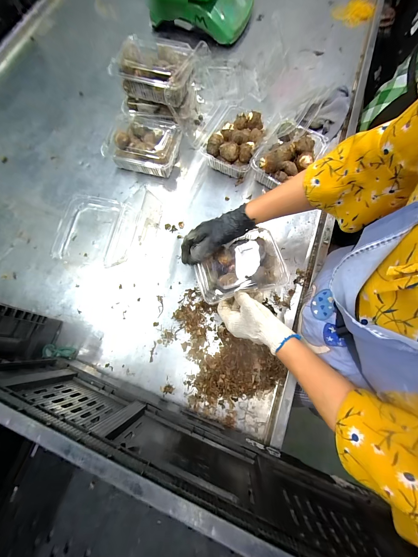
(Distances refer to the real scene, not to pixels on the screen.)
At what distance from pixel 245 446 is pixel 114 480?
22.7 centimetres

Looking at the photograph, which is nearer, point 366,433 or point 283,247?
point 366,433

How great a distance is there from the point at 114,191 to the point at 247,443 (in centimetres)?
62.3

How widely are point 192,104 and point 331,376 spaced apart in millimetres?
730

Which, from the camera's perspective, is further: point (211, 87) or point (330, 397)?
point (211, 87)

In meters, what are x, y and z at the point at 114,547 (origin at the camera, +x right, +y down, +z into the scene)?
(-0.150, 0.430, 0.356)

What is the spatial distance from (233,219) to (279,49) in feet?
2.142

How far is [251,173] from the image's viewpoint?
553mm

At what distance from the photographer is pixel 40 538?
1.199 ft

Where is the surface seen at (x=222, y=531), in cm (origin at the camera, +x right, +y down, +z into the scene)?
(1.1, 19.9, 17.6)

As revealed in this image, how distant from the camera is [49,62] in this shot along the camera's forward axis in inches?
29.87

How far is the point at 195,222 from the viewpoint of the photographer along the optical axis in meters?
0.536

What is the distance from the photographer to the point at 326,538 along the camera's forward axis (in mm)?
232

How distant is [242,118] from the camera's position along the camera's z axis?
56.7 centimetres

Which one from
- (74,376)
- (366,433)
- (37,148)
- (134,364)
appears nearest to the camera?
(366,433)

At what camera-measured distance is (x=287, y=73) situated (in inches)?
24.88

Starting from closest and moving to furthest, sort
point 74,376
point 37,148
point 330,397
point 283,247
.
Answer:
point 330,397
point 74,376
point 283,247
point 37,148

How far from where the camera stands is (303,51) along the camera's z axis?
2.299ft

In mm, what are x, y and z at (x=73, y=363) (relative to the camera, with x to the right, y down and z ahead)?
(-258, 163, 426)

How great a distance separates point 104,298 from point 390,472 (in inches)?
20.12

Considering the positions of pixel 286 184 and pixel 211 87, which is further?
pixel 211 87

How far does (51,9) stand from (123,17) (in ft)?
0.847

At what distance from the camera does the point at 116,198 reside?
564 mm
